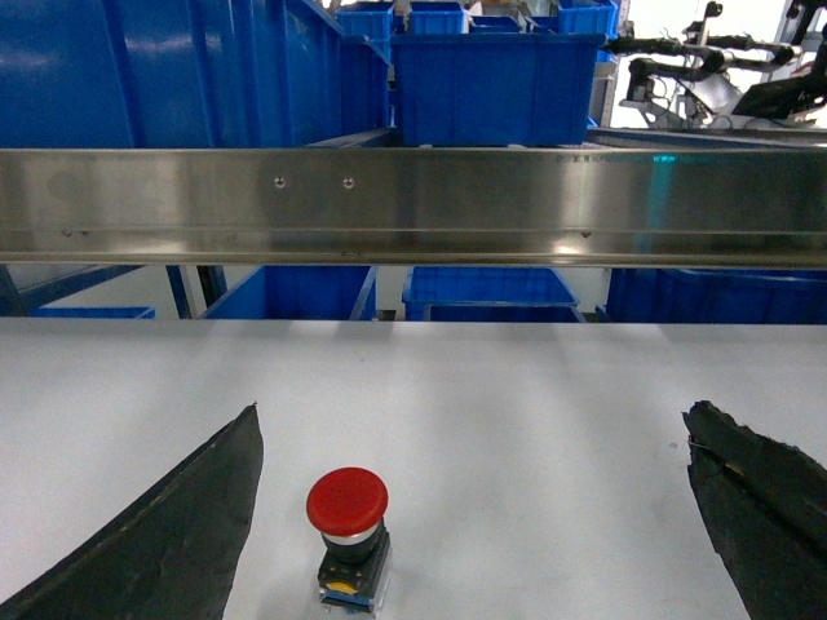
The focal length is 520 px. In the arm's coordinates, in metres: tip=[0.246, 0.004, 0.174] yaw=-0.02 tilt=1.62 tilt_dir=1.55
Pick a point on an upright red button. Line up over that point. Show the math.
Upright red button: at (348, 517)
Going straight down, the gripper lands: below the image
Gap right in the image ≈ -0.044 m
Gap up in the image ≈ 0.085 m
Image right, in the arm's axes = (cos(yaw), sin(yaw)) = (cos(-0.02), sin(-0.02)) = (1.000, -0.020)
Image up, in the arm's axes = (-sin(yaw), cos(yaw)) = (0.020, 1.000)
Move = gap right * image right + gap up * image up = -0.044 * (1.000, -0.020) + 0.085 * (0.020, 1.000) = (-0.042, 0.086) m
Goal = tip + move = (0.246, 0.004) + (-0.042, 0.086) = (0.204, 0.090) m
Distance to move = sqrt((-0.042)^2 + 0.086^2) = 0.096 m
Lined up already (within 0.02 m)? 0.096 >= 0.02, so no
